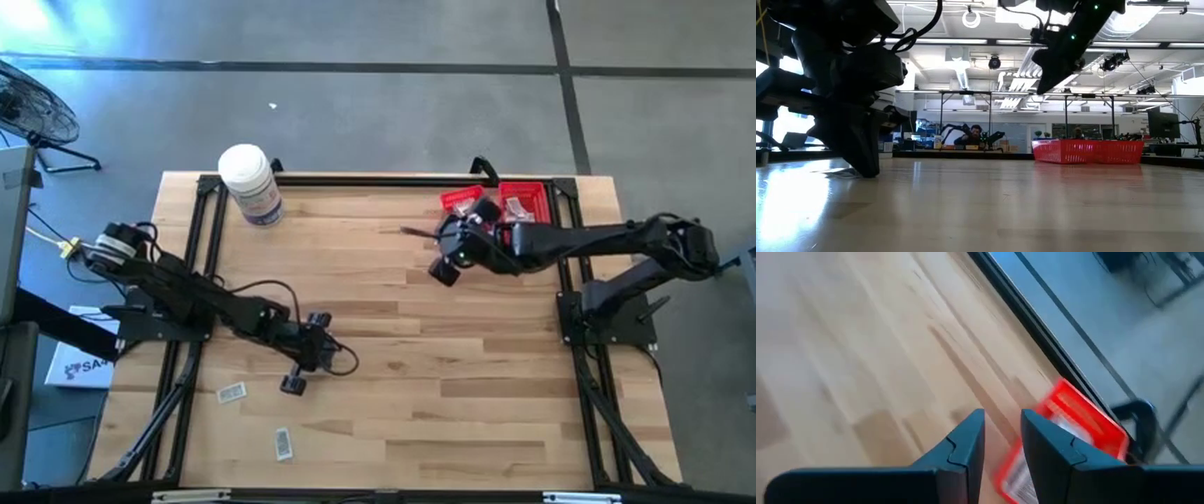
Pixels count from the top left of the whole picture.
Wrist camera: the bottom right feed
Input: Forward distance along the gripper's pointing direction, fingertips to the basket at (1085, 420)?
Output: Estimated 6.2 inches.
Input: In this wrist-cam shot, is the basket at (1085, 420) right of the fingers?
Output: Yes
